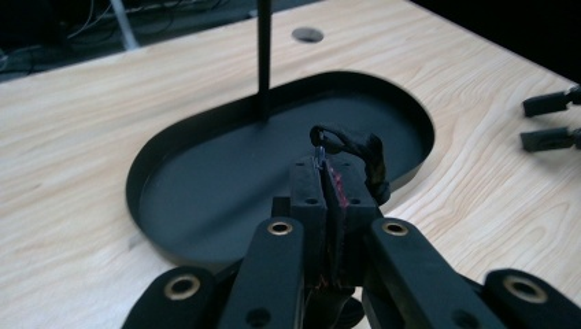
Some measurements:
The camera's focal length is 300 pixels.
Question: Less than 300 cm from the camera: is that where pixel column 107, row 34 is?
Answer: Yes

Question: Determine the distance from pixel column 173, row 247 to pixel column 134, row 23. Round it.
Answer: 185 cm

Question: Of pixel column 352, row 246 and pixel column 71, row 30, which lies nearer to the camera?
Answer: Pixel column 352, row 246

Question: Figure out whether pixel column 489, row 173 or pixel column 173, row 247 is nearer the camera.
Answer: Pixel column 173, row 247

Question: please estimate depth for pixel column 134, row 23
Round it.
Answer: 167 cm

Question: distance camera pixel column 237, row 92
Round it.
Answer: 36 cm

